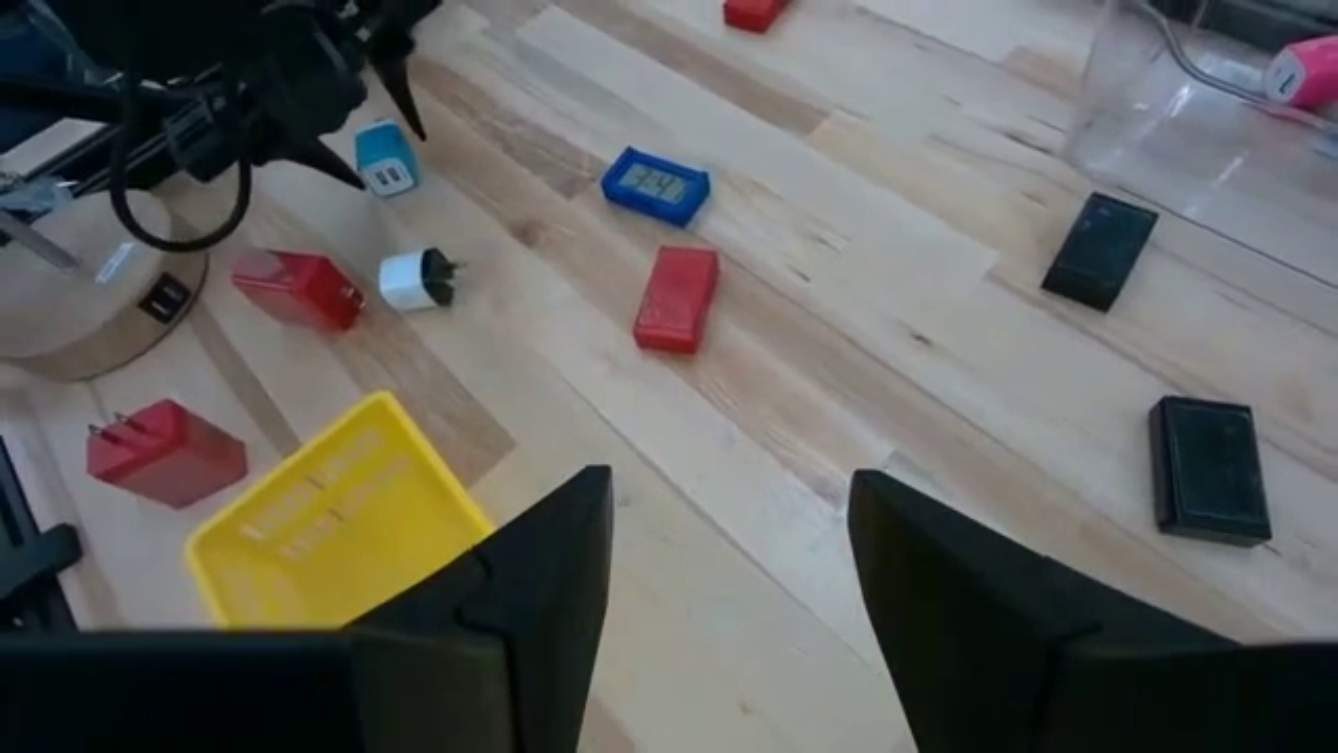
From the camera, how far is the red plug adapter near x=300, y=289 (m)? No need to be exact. Somewhere near 0.40 m.
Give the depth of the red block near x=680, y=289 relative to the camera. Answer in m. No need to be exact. The red block near x=680, y=289 sits about 0.38 m away.
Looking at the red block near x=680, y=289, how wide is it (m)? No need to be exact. Around 0.04 m, I'd say.
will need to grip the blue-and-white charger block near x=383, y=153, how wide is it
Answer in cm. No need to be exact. I'd say 4 cm.
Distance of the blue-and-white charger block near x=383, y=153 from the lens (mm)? Approximately 461 mm.
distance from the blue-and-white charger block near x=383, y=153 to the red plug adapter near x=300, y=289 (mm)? Just about 123 mm.
